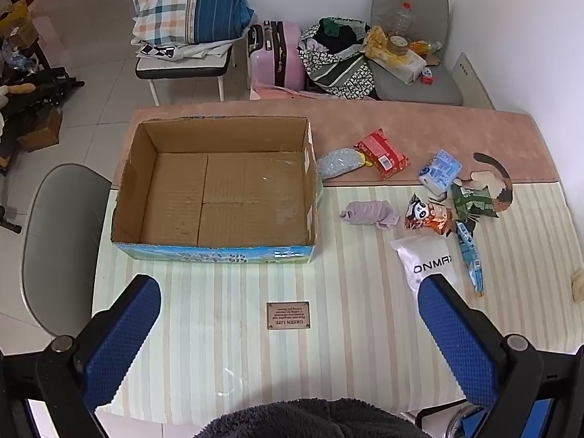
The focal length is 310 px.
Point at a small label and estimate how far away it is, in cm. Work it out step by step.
Pixel: (287, 314)
Edge pixels: (266, 316), (310, 314)
Span in the image = sqrt((310 - 266)**2 + (316 - 314)**2) = 44 px
Physical span ~ 6.1 cm
Depth = focal length * physical span / span in the image = 310 * 6.1 / 44 = 43.0 cm
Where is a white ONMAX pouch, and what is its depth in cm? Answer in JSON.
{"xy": [427, 266], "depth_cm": 43.7}
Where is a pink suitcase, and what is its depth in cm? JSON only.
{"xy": [279, 55], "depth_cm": 105.4}
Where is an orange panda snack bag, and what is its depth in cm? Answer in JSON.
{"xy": [428, 216], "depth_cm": 48.2}
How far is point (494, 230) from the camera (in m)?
0.480
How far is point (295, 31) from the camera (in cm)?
110.0
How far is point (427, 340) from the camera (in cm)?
39.3
